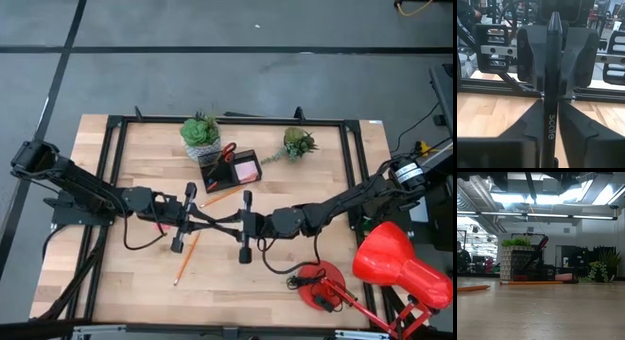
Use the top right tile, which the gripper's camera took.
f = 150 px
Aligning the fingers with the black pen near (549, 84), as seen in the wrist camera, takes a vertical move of 2.2 centimetres up.
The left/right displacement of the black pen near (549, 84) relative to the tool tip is 0.4 centimetres to the left.
